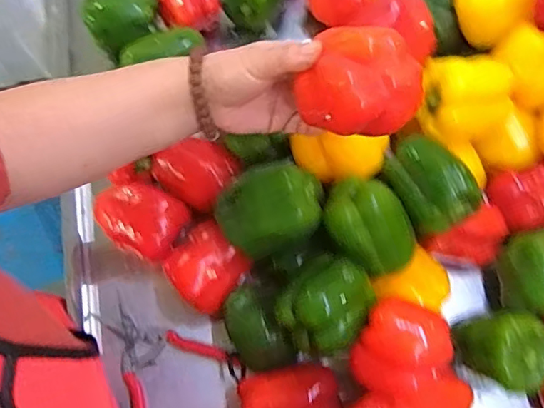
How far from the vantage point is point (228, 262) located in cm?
52.9

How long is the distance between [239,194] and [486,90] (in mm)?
262

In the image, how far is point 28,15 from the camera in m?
0.747

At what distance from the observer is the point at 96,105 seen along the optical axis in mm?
413

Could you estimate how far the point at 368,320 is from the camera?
44.7 cm

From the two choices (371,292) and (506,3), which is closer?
(371,292)

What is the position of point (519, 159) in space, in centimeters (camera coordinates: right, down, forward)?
(26.6, -4.8, 55.7)

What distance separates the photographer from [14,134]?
40.3 cm

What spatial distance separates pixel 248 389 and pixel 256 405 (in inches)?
0.77

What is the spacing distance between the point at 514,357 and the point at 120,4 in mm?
588

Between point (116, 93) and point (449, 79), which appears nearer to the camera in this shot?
point (116, 93)

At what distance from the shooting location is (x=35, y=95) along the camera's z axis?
409 millimetres

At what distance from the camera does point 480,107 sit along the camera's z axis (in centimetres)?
51.3

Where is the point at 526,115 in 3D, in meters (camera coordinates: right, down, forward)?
(0.273, -0.095, 0.555)

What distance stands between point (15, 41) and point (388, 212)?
2.146 feet

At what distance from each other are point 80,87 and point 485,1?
434 millimetres

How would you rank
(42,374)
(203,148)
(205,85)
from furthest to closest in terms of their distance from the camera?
(203,148) > (205,85) > (42,374)

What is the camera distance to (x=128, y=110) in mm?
415

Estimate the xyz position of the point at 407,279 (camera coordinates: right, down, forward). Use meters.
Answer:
(0.131, 0.073, 0.499)

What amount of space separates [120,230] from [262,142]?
18.1cm

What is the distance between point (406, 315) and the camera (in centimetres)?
43.8

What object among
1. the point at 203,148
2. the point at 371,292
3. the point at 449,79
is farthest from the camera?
the point at 203,148
